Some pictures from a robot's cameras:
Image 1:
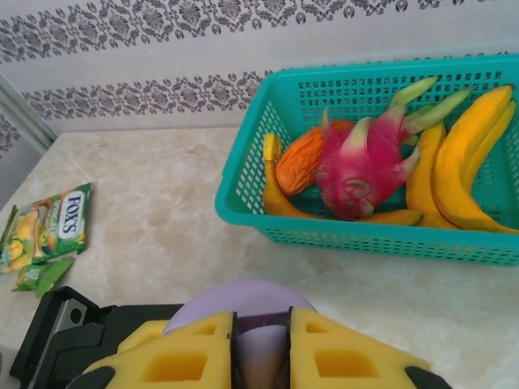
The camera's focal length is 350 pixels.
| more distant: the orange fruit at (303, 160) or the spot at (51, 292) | The orange fruit at (303, 160). |
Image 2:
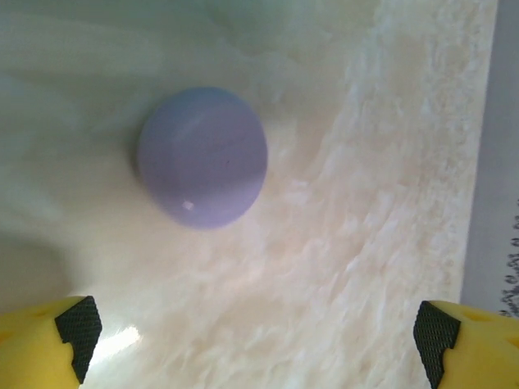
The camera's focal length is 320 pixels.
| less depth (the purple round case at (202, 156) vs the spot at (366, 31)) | The purple round case at (202, 156). |
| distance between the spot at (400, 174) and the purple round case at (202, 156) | 8 inches. |
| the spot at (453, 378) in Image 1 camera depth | 12 inches. |
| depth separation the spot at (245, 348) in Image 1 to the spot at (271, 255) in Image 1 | 14 inches. |
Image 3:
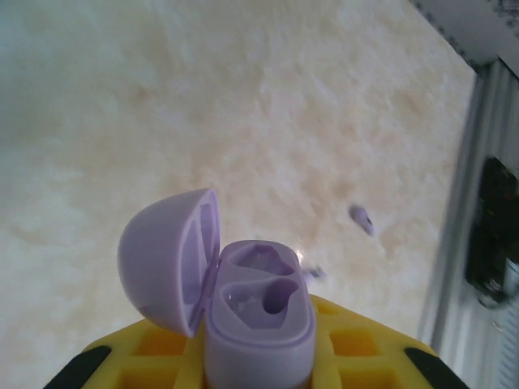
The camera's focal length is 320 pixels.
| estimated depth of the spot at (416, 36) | 18 inches. |
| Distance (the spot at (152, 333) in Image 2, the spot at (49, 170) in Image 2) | 3 inches. |
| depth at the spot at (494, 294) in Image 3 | 15 inches. |
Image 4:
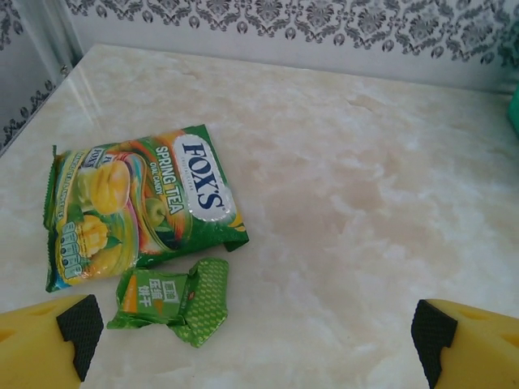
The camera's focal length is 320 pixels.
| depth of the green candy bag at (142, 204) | 10 inches. |
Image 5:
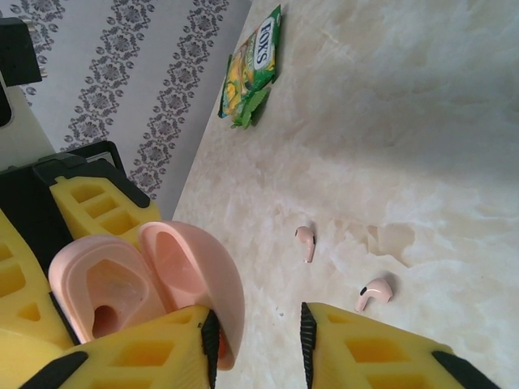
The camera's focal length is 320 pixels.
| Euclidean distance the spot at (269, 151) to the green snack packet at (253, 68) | 6 inches. |
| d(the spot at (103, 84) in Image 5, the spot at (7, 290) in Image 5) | 25 inches. |
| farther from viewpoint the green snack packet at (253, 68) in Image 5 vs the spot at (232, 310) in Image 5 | The green snack packet at (253, 68) in Image 5. |
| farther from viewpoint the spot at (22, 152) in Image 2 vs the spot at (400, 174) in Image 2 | The spot at (400, 174) in Image 2. |
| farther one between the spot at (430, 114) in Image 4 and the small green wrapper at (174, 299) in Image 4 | The spot at (430, 114) in Image 4. |
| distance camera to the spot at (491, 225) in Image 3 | 16 inches. |
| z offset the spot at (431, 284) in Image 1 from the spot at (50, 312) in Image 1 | 9 inches. |
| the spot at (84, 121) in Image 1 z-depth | 28 inches. |
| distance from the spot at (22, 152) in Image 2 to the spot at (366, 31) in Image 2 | 7 inches. |
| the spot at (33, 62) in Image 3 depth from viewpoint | 9 inches. |
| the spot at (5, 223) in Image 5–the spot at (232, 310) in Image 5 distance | 3 inches. |
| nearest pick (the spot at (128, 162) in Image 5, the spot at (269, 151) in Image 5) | The spot at (269, 151) in Image 5. |
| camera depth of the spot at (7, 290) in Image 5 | 4 inches. |
